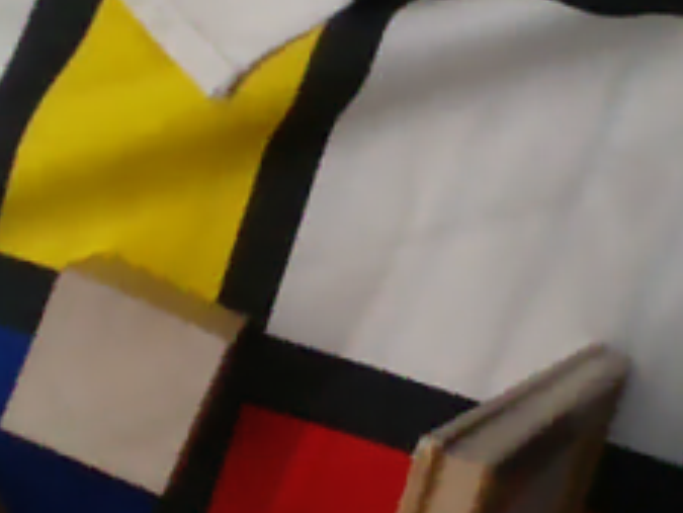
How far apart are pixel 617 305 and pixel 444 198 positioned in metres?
0.055

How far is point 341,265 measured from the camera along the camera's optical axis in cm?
37.5

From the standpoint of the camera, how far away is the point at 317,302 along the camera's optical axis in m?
0.377

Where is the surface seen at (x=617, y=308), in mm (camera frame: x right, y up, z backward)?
(75, -14, -367)

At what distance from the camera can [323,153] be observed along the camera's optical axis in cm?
37.3

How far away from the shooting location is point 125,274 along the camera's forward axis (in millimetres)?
370

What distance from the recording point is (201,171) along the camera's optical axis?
0.379 meters

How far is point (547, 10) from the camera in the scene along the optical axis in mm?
363

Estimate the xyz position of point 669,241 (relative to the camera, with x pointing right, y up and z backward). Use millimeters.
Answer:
(88, 4, -363)

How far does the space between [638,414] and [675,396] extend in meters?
0.011

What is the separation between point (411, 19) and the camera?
0.366m

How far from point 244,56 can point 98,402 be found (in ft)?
0.325

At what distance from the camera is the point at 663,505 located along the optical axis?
36.8 centimetres

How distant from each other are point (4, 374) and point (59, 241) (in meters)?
0.041

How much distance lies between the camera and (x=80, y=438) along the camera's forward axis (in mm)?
358

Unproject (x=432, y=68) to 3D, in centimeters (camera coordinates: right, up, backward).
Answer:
(2.4, 5.0, -36.6)

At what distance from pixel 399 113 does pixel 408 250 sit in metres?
0.037
